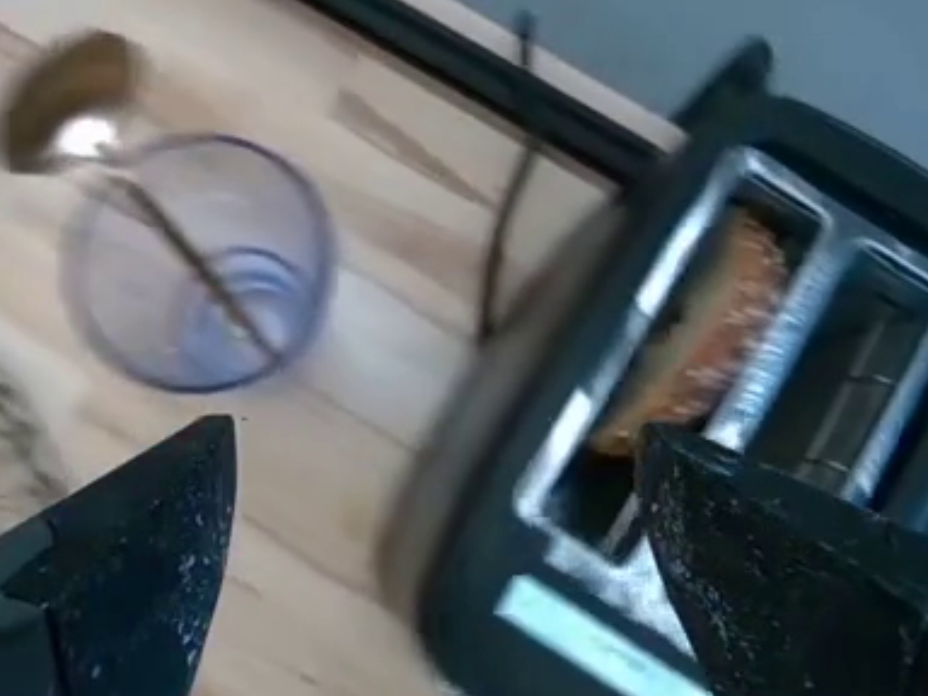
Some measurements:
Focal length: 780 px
Right now, the bagel at pixel column 702, row 339 is 16.4 centimetres from the gripper tips.
Measured against the claw, the gold spoon at pixel column 68, row 109 lies left.
Along the tool axis, the gold spoon at pixel column 68, row 109 sits beyond the tool tip by 12.9 centimetres.
